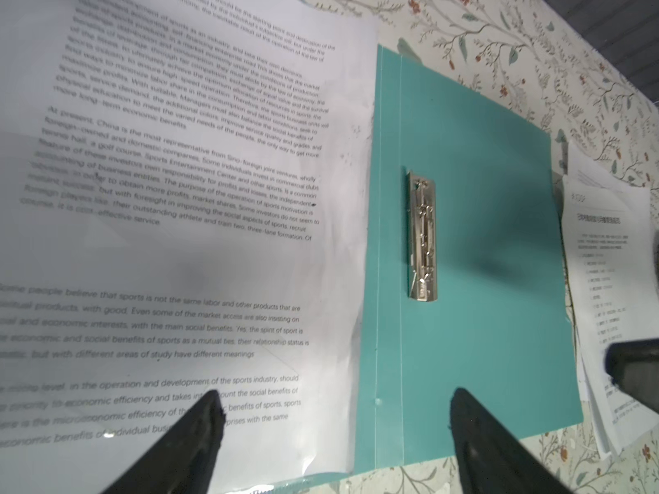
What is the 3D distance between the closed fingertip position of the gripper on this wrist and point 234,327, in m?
0.085

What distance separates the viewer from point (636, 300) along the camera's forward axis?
0.381 m

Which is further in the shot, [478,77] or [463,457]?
[478,77]

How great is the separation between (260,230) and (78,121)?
0.102 meters

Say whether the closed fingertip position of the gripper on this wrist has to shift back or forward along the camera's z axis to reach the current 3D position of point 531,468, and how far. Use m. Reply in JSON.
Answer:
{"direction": "back", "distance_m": 0.033}

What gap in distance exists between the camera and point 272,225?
0.178 m

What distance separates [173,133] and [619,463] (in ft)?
1.725

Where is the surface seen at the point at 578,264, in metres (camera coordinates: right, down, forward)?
(0.301, 0.020, 0.328)

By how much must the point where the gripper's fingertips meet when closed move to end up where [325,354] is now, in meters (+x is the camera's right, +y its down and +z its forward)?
(-0.003, 0.013, 0.083)

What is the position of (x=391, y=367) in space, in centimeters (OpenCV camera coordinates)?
(4.4, 8.1, 19.7)

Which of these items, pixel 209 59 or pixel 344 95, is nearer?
pixel 209 59

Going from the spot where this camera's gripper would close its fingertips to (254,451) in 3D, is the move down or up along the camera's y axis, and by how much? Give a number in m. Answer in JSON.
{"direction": "down", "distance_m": 0.053}

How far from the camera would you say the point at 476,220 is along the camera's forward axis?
25.9 cm

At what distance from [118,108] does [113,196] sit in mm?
47

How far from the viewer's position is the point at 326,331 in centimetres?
17.9

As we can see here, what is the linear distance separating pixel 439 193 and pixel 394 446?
0.618 ft

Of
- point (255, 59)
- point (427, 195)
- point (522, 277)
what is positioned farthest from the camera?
point (522, 277)

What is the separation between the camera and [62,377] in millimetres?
126

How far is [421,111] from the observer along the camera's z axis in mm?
250

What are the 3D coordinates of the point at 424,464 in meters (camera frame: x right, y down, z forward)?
(0.068, 0.147, 0.198)

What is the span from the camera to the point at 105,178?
14.4cm

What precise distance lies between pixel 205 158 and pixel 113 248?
6.5cm

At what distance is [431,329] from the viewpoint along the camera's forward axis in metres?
0.217

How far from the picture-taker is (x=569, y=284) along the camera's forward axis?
312 millimetres

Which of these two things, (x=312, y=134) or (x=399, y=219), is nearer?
(x=312, y=134)

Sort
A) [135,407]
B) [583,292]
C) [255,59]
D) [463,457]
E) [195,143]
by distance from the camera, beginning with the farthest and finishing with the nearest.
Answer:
1. [583,292]
2. [255,59]
3. [195,143]
4. [135,407]
5. [463,457]

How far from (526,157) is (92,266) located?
39.8cm
